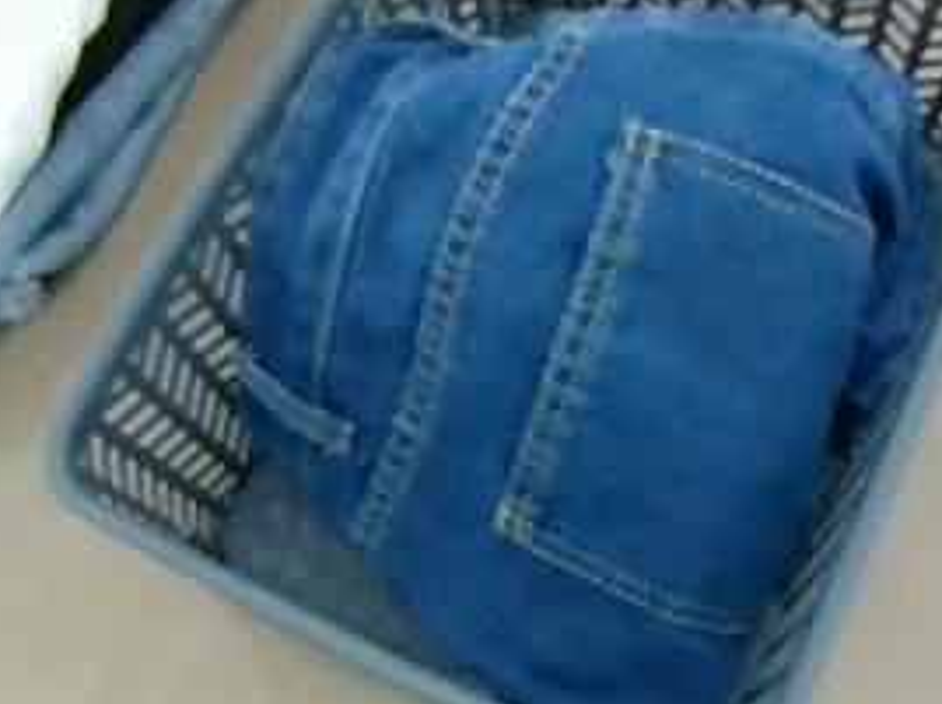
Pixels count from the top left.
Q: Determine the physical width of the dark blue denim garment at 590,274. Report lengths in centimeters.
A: 19.2
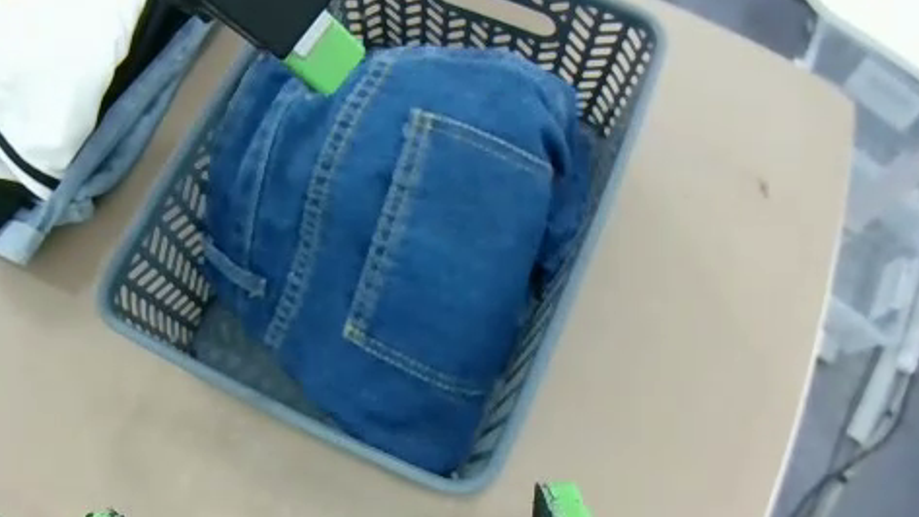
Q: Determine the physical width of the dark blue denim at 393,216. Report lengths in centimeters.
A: 19.4
